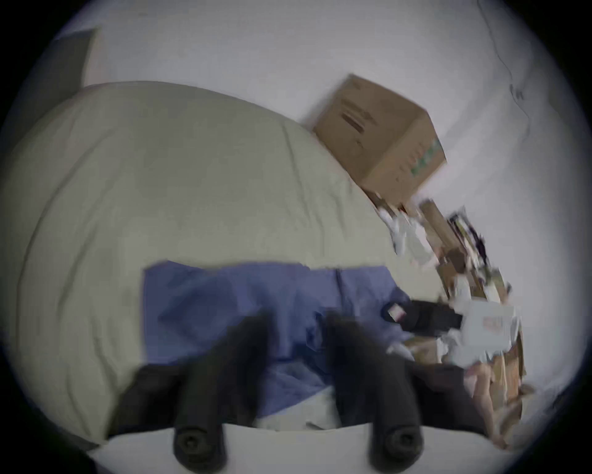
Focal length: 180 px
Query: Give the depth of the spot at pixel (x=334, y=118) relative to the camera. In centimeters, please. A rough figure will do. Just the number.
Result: 91
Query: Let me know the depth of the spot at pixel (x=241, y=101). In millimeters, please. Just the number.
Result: 614
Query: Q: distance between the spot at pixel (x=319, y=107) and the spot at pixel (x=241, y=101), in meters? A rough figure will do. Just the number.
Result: 0.55
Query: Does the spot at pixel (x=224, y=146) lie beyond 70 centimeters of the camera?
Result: No.
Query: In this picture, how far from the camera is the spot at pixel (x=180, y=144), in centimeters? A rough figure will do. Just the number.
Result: 26
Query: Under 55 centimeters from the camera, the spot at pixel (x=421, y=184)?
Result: No.
